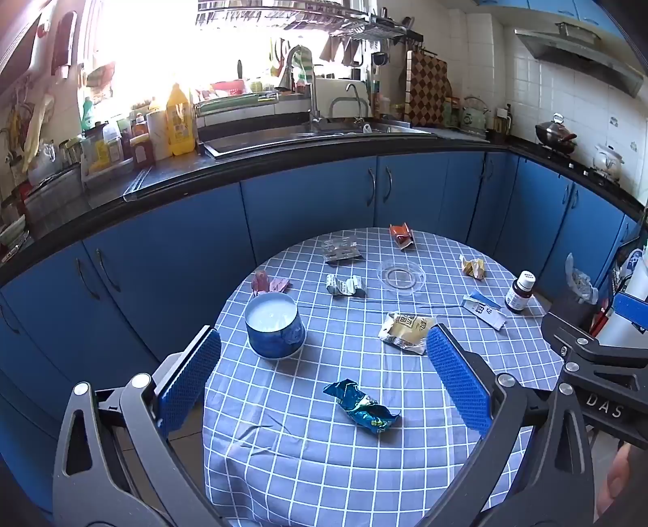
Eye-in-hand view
depth of point (380,319): 0.36 m.
depth separation point (179,379) to point (380,113): 1.00 m.
Euclidean point (380,319)–point (285,328): 0.15 m.
measured depth of point (245,344): 0.33 m.
farther from camera (point (500,228) vs point (273,108)): Point (500,228).
true distance point (273,108) to point (500,228): 1.46 m.
point (285,328) distance from viewpoint: 0.29 m.
